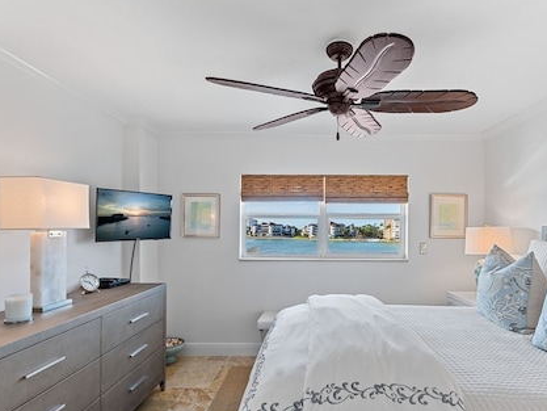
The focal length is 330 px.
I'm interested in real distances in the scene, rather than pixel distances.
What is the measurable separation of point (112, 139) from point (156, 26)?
1.78 meters

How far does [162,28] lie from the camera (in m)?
1.85

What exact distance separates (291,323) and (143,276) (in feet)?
6.99

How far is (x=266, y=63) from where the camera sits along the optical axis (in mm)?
2146

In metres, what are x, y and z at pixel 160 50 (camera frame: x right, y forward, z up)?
(-0.64, 2.08, 0.89)

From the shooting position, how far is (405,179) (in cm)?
360

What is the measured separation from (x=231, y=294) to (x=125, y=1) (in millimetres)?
2806

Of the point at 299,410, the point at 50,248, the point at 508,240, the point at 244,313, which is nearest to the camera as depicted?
the point at 299,410

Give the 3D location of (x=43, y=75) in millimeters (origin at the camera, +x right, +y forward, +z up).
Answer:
(-1542, 2520, 874)

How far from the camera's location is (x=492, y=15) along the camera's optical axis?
60.7 inches

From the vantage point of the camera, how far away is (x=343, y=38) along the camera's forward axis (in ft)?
5.95

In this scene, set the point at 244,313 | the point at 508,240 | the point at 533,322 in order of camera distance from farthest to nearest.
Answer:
the point at 244,313 > the point at 508,240 > the point at 533,322

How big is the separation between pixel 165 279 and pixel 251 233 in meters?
1.05

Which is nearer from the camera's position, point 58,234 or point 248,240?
point 58,234

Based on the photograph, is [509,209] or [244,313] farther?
[244,313]

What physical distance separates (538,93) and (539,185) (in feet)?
2.49

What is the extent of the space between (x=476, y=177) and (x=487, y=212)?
395 millimetres

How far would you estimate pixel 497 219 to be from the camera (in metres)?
3.18

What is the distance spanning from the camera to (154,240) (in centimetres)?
377

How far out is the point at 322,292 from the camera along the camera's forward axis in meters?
3.59

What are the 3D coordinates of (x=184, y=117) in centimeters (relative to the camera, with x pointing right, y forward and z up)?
(-82, 334, 82)

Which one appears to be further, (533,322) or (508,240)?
(508,240)

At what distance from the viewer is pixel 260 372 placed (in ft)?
4.88
